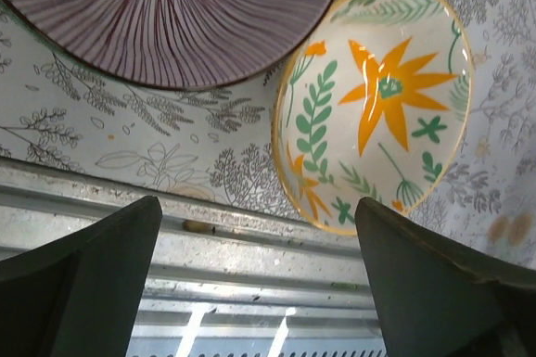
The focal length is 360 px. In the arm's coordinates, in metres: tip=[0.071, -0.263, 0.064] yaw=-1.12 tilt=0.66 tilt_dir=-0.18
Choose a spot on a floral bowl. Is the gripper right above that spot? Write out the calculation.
Floral bowl: at (373, 101)
Going straight down, the gripper lands at: (212, 161)
Gap right in the image: about 0.100 m
Gap up in the image: about 0.027 m
Image right, in the arm's axes = (cos(yaw), sin(yaw)) = (cos(-1.12), sin(-1.12)) = (0.436, -0.900)
Image up, in the arm's axes = (-sin(yaw), cos(yaw)) = (0.900, 0.436)
Move = gap right * image right + gap up * image up = 0.100 * (0.436, -0.900) + 0.027 * (0.900, 0.436) = (0.068, -0.078) m
Target = tip + move = (0.071, -0.263) + (0.068, -0.078) = (0.139, -0.341) m
Distance to move = sqrt(0.068^2 + (-0.078)^2) = 0.103 m
Lined up (within 0.02 m)? 0.103 >= 0.02, so no
